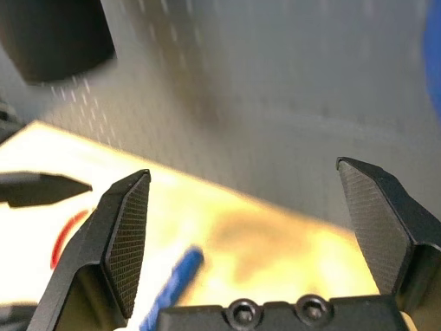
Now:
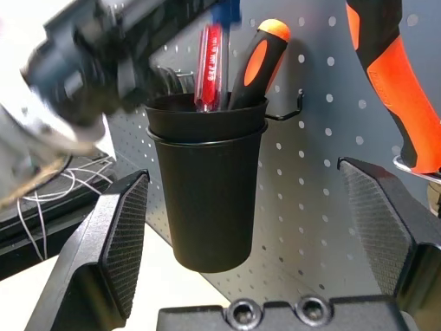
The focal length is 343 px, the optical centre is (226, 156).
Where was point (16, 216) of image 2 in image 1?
out of view
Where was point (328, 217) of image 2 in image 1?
[183, 7]
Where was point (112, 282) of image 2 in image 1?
on the gripper
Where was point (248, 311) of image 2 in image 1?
on the gripper
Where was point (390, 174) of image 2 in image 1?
on the gripper
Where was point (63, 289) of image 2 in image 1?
on the gripper
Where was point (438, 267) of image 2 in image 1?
on the gripper
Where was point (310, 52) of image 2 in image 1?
out of view
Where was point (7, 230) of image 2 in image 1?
out of view
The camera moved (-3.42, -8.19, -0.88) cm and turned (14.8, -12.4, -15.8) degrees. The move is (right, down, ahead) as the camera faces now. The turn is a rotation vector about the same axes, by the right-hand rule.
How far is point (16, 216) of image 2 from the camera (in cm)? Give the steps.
In image 1: out of view, so can't triangulate
Depth ≈ 78.8 cm
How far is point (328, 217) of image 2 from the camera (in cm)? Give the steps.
In image 1: (183, 7)
Lens distortion: small
Without the rotation = (183, 7) rotated by (-14.8, 12.4, 15.8) degrees = (285, 107)
Shift in y = 107 − 217 = -110 px
Pixels from centre = 107 − 156 = -49 px
Depth = (focal length × move down − pixels from centre × move ahead) ÷ shift = (343 × (-8.19) − (-49) × (-0.88)) ÷ (-110) = (-2809.17 − 43.12) ÷ (-110) = -2852.29 ÷ (-110) = 25.9 cm
